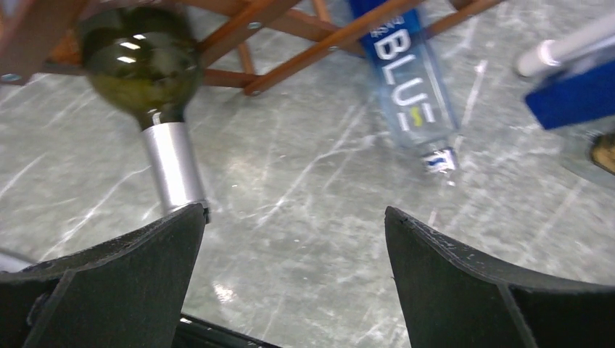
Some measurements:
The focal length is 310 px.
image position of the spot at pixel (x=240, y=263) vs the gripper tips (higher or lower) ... lower
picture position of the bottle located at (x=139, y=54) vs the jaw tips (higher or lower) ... higher
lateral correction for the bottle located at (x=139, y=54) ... left
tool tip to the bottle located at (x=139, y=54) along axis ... 92 mm
